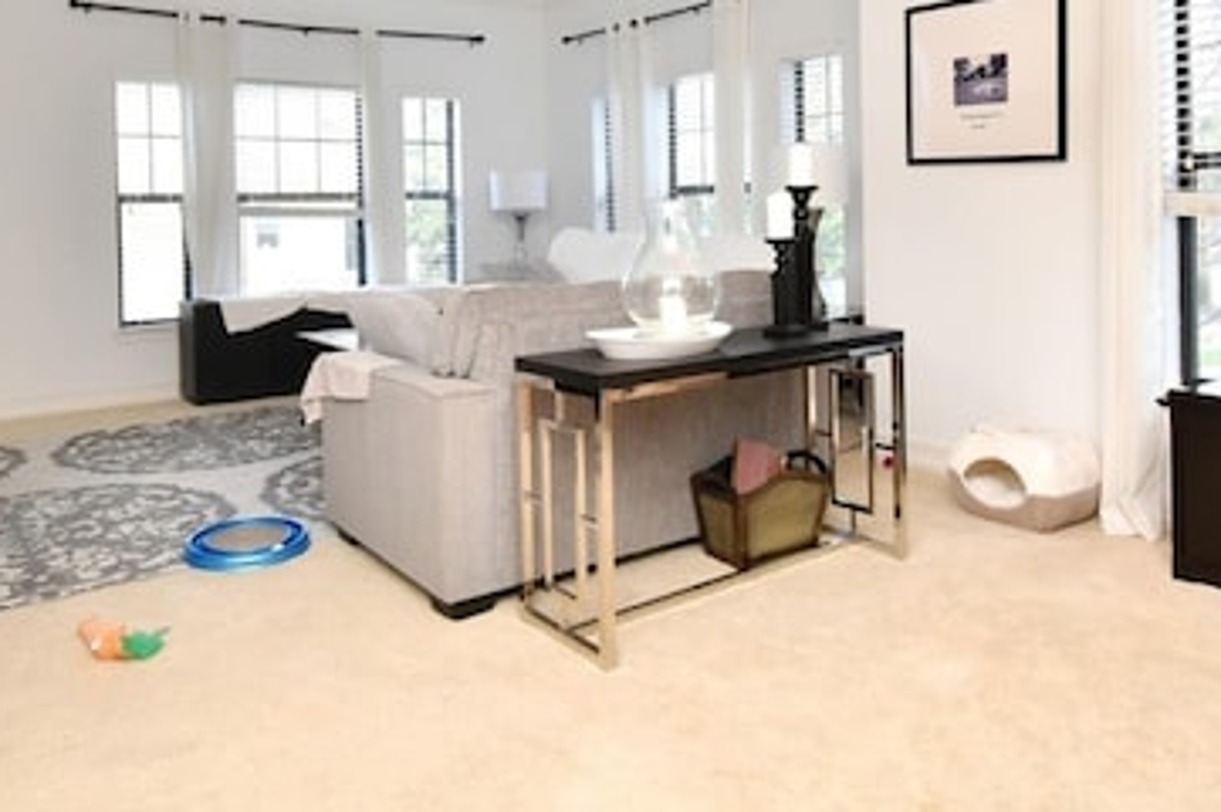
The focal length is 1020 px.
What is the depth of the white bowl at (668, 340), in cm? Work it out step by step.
Edges: (587, 338), (732, 331)
True span ~ 38.8 cm
Apparent span = sqrt((732 - 587)**2 + (338 - 331)**2) = 145 px
Depth = focal length * true span / apparent span = 1020 * 38.8 / 145 = 272.9 cm
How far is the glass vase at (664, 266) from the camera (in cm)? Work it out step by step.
Edges: (670, 197), (670, 337)
True span ~ 38.8 cm
Apparent span = 337 - 197 = 140 px
Depth = focal length * true span / apparent span = 1020 * 38.8 / 140 = 282.7 cm
